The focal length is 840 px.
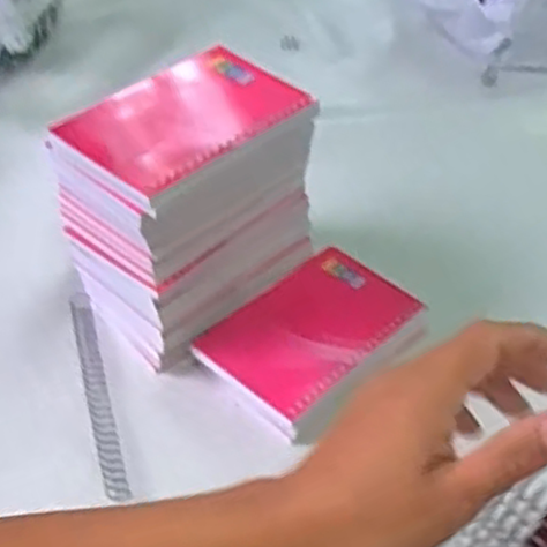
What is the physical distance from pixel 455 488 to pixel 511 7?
1.828 ft

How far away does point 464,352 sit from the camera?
1.106 ft

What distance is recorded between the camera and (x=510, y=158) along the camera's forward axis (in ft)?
2.311

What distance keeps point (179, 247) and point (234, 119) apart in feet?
0.251

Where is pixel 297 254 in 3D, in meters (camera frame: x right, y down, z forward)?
(0.015, -0.012, 0.553)

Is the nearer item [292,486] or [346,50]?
[292,486]

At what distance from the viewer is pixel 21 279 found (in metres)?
0.567

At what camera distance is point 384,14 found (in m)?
0.876

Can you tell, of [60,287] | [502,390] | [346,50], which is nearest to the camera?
[502,390]

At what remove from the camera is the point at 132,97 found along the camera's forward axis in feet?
1.494

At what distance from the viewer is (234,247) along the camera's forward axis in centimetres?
49.9

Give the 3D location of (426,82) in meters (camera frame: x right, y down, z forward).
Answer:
(0.140, -0.175, 0.780)

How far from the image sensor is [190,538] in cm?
33.1

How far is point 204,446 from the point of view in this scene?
488mm

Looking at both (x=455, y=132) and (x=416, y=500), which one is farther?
(x=455, y=132)

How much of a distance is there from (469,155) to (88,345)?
1.171ft

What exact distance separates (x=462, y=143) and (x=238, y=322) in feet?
0.993

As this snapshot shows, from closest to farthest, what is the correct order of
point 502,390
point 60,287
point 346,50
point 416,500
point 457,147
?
point 416,500
point 502,390
point 60,287
point 457,147
point 346,50

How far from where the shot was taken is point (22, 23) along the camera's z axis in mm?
695

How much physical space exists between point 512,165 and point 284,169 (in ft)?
0.892

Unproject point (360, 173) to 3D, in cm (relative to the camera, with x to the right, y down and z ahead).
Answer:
(7.0, -8.0, 67.9)

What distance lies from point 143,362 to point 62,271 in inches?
3.77
